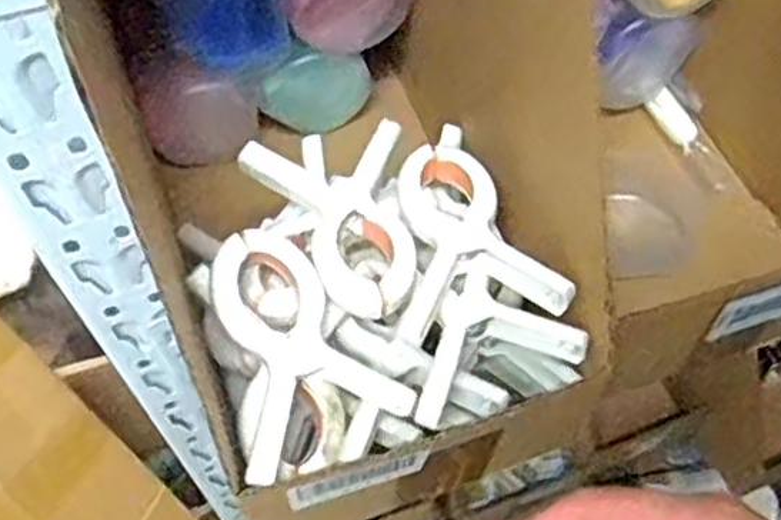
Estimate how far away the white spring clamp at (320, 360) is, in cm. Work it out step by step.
Edge pixels: (248, 230), (269, 486)
Real span ~ 9.8 cm
Span in pixels = sqrt((269 - 248)**2 + (486 - 230)**2) = 257 px
Focal length ~ 900 px
Depth = focal length * real span / span in pixels = 900 * 9.8 / 257 = 34.3 cm
